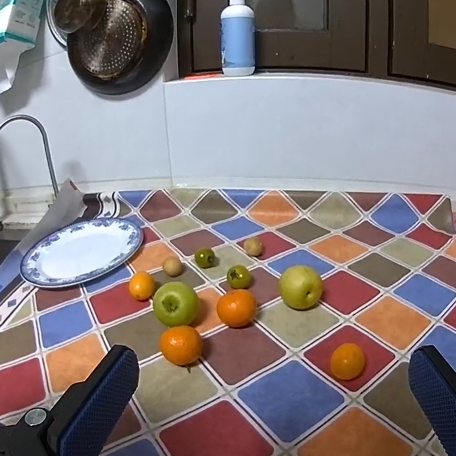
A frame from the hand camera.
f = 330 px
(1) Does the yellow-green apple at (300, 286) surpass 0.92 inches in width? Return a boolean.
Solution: true
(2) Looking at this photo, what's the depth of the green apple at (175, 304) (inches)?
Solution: Roughly 12.5 inches from the viewpoint.
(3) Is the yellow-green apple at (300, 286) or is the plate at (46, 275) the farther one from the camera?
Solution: It's the plate.
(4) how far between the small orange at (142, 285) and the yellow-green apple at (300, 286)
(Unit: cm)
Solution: I get 18.3 centimeters.
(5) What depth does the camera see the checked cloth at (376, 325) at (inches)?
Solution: It's 13.3 inches away.
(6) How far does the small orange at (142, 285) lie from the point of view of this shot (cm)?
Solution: Roughly 36.3 centimeters from the viewpoint.
